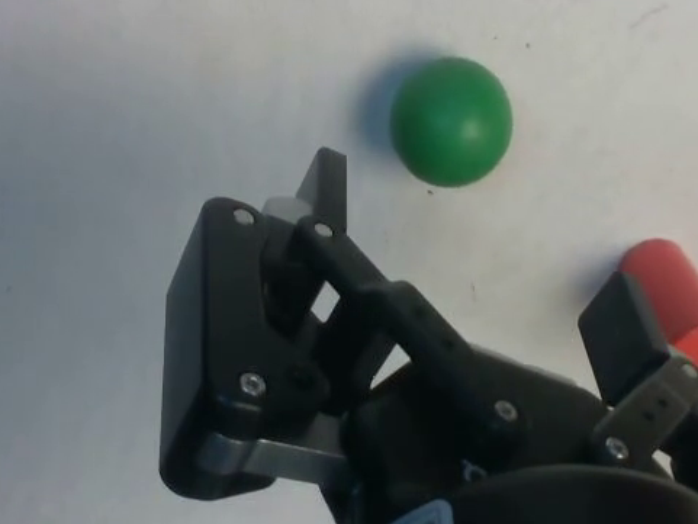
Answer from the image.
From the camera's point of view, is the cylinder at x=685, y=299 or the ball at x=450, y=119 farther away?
The cylinder is more distant.
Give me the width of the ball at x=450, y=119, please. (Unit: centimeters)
4.2 cm or so.
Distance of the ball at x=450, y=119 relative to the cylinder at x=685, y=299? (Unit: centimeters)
Around 12.6 cm, point to point.
